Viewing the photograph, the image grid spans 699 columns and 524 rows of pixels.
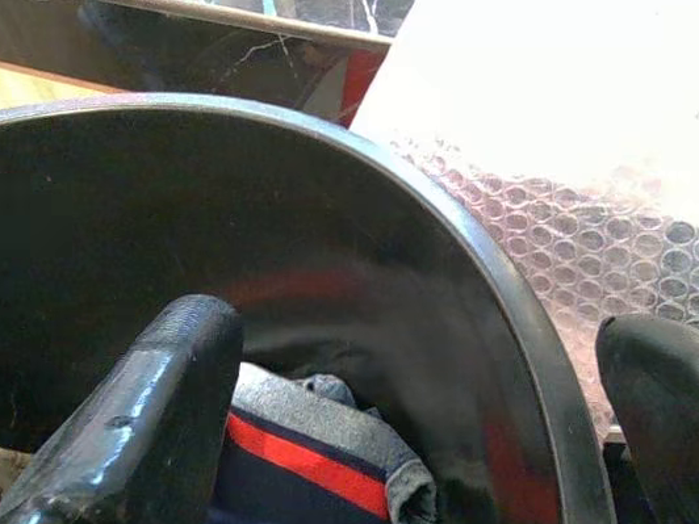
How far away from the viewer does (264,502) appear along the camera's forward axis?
0.835 feet

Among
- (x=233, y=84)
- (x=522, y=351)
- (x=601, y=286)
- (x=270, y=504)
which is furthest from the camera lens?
(x=233, y=84)

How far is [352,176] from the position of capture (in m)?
0.17

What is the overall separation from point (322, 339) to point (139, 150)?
0.13m

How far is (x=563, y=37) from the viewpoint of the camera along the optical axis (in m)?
0.15

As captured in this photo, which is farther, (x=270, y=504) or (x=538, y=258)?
(x=270, y=504)

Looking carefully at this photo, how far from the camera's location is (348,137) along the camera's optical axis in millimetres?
172

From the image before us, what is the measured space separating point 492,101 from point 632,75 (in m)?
0.04

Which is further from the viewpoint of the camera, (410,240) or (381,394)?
(381,394)

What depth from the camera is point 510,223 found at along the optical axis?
0.579 ft

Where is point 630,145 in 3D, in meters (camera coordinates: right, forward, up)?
(0.083, 0.154, 0.035)

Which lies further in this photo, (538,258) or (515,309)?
(538,258)

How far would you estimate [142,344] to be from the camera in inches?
2.98

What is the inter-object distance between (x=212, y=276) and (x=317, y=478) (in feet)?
0.37

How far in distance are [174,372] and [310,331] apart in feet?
0.71

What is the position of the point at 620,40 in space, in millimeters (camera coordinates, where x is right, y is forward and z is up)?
(74, 143, 61)

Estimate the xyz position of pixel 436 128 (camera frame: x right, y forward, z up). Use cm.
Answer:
(3.2, 19.5, 4.9)

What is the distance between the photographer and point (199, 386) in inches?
2.96

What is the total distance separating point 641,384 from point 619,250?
0.270 feet

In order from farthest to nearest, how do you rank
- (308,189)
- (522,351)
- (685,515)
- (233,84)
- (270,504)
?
(233,84)
(270,504)
(308,189)
(522,351)
(685,515)

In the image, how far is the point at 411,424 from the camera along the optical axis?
0.826ft

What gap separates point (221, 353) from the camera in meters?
0.09

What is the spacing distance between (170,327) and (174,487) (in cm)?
2.3
